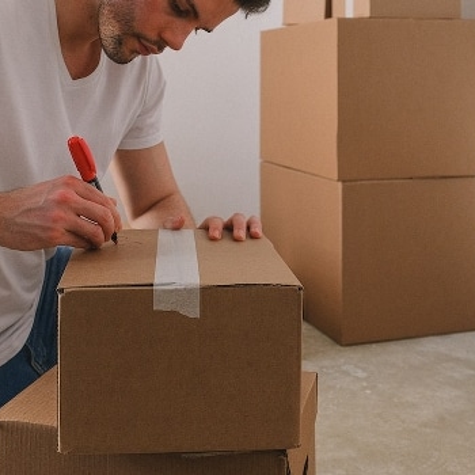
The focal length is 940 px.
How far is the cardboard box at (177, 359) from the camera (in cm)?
85.4
